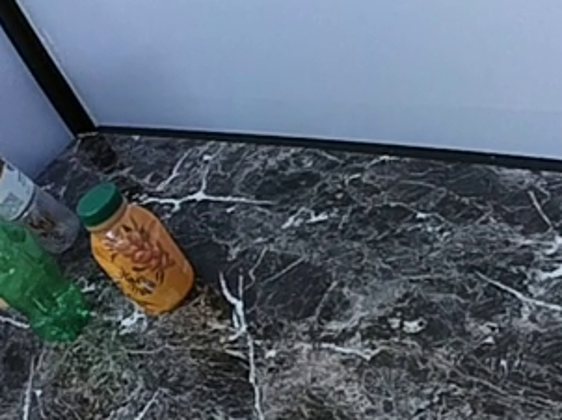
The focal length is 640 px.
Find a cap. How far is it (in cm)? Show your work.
Pixel: (103, 199)
Endpoints: (82, 222), (117, 187)
Apparent span = sqrt((117 - 82)^2 + (222 - 187)^2) = 49 px
Physical span: about 3.9 cm
Distance = focal length * physical span / apparent span = 640 * 3.9 / 49 = 50.9 cm
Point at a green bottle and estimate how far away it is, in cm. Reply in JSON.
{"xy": [19, 272], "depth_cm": 49.8}
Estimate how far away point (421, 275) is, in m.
0.474
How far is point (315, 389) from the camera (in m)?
0.430
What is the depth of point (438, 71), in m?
0.535
